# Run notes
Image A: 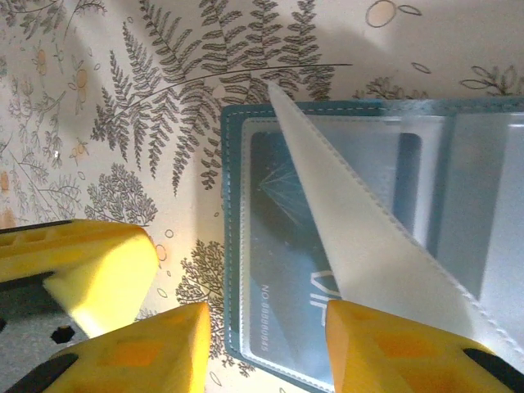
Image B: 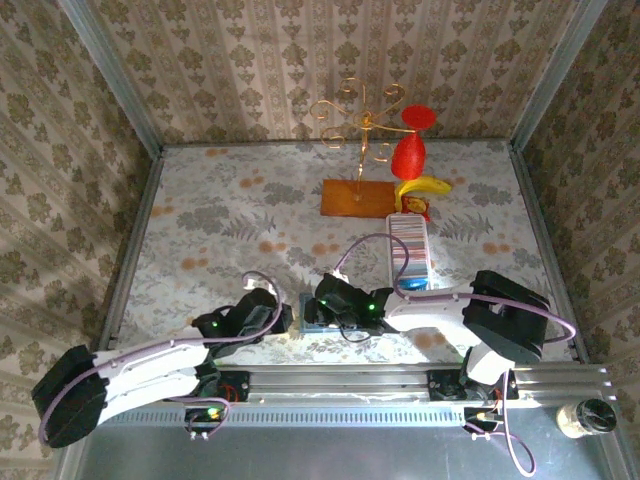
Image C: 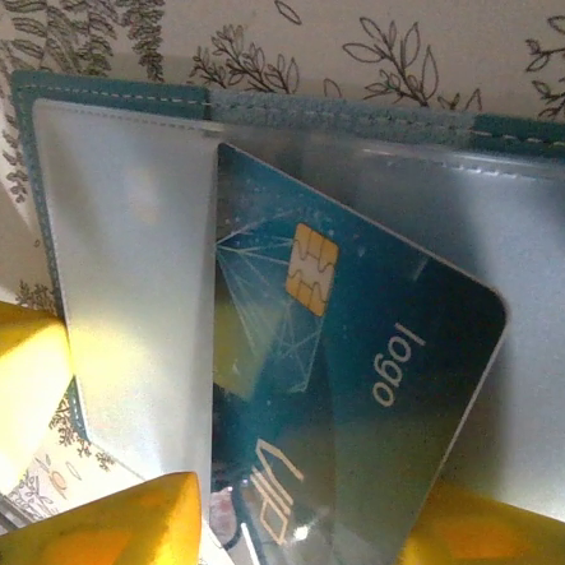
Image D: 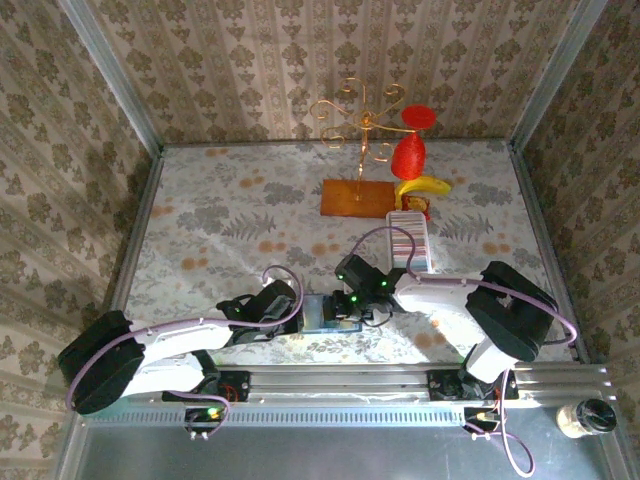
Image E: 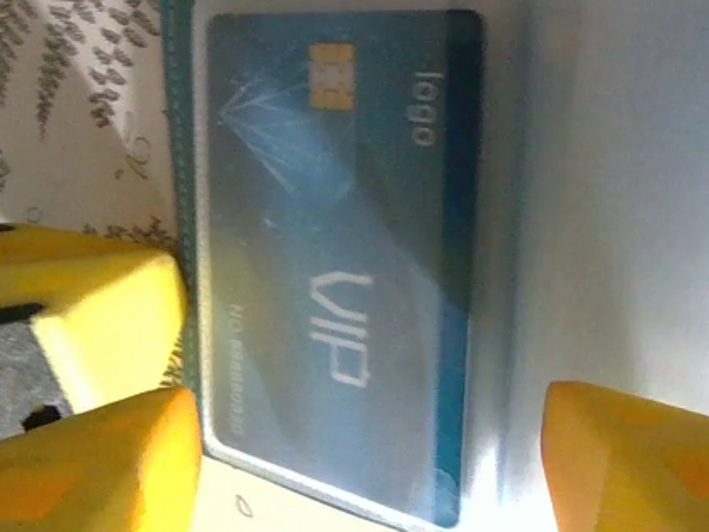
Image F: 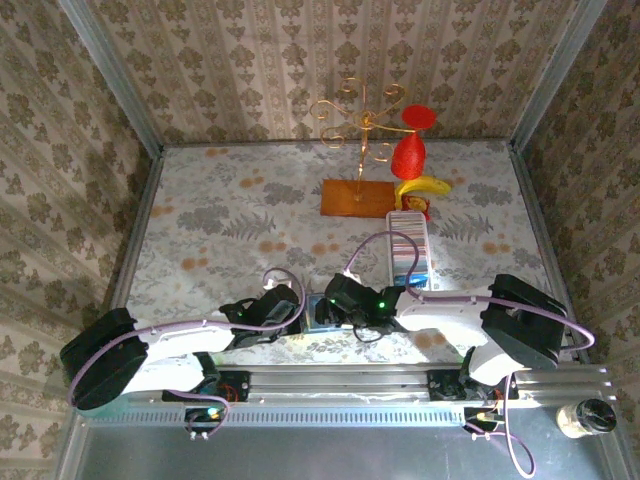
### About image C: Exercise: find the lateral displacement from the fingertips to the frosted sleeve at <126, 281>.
Left by 3.3 centimeters

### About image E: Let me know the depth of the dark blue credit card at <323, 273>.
11.6 centimeters

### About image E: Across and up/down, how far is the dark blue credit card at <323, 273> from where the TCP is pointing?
Left by 0.8 centimeters, then up by 0.6 centimeters

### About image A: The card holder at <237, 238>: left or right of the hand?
Left

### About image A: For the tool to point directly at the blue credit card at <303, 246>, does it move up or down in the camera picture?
Up

